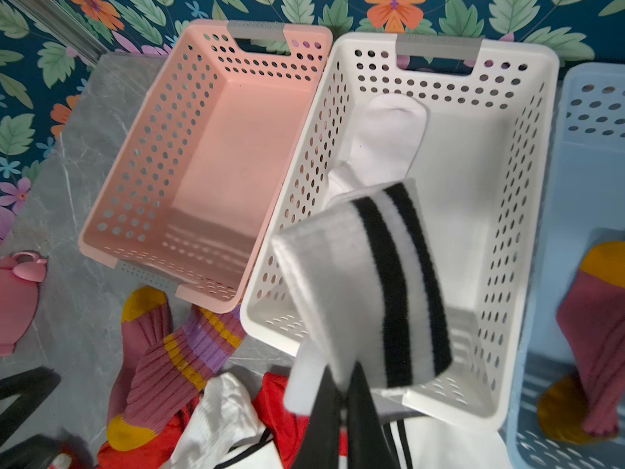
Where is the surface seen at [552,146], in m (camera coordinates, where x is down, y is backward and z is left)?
(-0.066, -0.192, -0.193)

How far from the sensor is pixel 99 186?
0.444 m

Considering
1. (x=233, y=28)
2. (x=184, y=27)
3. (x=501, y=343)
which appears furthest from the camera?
(x=184, y=27)

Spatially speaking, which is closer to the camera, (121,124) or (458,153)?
(458,153)

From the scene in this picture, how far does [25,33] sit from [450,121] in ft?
2.321

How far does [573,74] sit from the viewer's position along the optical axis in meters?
0.195

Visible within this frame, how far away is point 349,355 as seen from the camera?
79 mm

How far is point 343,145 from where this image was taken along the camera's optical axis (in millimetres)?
333

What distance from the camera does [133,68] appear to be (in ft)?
1.609

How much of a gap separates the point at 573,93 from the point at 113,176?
18.38 inches

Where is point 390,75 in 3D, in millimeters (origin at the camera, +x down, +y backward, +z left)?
(-168, -287, -90)

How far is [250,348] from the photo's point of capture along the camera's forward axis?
1.026 feet

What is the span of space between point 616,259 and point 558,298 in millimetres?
56

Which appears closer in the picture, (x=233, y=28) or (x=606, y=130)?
(x=606, y=130)

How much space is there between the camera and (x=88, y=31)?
0.526 m

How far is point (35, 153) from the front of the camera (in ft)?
1.771

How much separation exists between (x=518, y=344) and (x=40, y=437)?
53.5 centimetres
